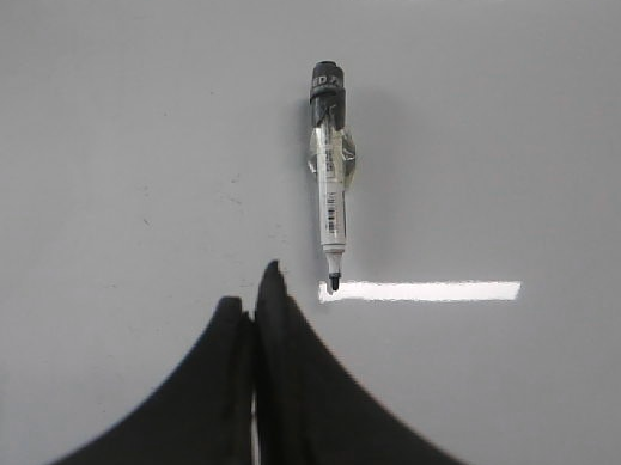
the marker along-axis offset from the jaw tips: 23.0 cm
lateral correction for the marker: Right
